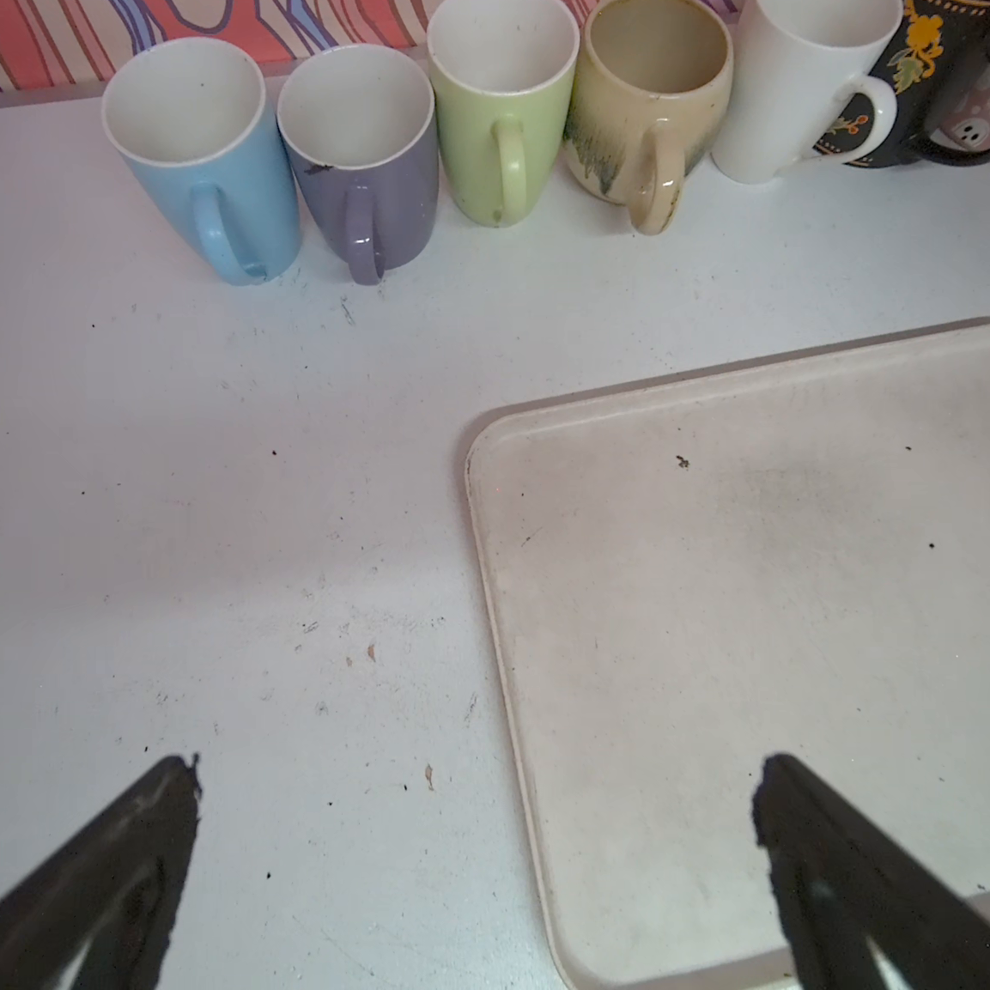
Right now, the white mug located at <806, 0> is 17.4 inches from the gripper tips.
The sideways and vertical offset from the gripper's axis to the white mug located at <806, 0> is 7.9 inches right and 6.5 inches up.
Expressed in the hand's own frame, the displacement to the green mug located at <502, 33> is 0.8 inches right, 5.8 inches up and 13.3 inches forward.
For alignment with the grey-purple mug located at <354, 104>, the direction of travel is left.
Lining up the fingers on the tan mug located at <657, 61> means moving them 4.7 inches right and 5.4 inches up.
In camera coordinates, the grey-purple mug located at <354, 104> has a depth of 13.6 inches.
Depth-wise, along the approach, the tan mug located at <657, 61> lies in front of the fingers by 14.4 inches.
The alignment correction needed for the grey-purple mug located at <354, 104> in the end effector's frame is 2.7 inches left and 4.5 inches up.
